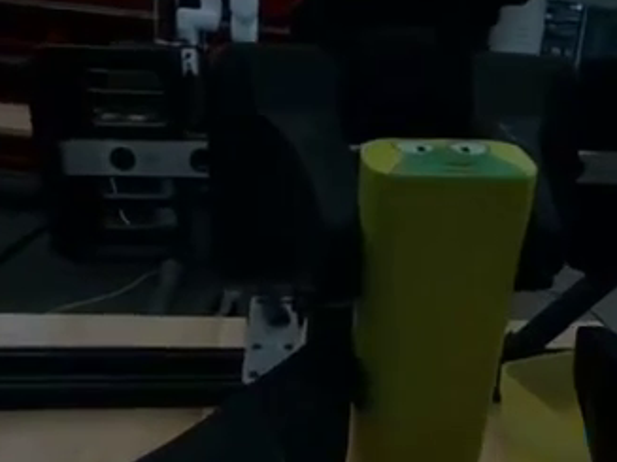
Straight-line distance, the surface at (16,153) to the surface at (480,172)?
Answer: about 382.4 cm
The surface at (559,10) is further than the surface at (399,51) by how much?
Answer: about 426.1 cm
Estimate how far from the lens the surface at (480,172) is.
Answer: about 8.7 cm
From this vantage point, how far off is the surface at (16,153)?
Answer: about 355.6 cm
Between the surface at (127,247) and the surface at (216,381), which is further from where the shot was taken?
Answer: the surface at (216,381)
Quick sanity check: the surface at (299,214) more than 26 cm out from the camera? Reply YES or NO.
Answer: NO
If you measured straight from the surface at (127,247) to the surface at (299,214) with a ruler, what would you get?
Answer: about 9.1 cm
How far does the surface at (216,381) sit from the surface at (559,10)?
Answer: about 472.1 cm
